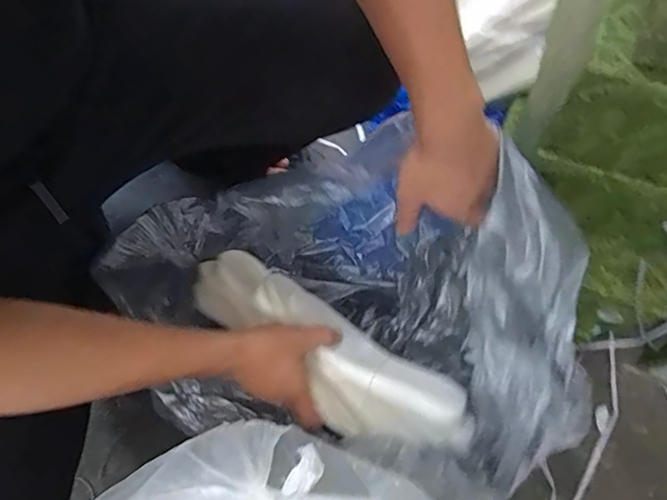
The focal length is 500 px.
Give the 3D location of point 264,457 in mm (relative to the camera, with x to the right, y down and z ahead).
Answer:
(-53, 160, 386)

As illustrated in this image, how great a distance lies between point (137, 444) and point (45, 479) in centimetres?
24.8

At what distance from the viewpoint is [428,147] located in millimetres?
402

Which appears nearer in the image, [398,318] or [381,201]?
[398,318]

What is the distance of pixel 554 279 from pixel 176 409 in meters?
0.416

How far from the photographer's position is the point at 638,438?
2.298 feet

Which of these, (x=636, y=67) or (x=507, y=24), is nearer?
(x=636, y=67)

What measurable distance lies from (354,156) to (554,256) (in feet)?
0.912

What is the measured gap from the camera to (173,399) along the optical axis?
0.563 m

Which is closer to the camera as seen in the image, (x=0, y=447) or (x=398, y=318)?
(x=0, y=447)

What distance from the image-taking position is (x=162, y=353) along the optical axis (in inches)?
17.12

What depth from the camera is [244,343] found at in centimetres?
48.8

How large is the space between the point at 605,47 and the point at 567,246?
16.4cm

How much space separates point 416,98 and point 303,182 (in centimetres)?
18.9

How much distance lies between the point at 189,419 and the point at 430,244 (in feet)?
1.212

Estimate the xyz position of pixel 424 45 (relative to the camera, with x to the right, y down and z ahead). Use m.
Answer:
(0.067, -0.150, 0.366)

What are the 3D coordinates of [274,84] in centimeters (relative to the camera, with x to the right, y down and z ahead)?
(-6.8, -19.2, 58.1)

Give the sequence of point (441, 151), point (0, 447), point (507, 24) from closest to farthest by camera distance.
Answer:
point (441, 151), point (0, 447), point (507, 24)

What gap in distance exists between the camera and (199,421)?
553 mm

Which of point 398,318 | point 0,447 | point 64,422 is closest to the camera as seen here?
point 0,447

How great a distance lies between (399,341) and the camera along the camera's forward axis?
660 millimetres

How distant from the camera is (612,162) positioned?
1.482 feet

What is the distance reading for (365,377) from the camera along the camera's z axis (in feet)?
1.760
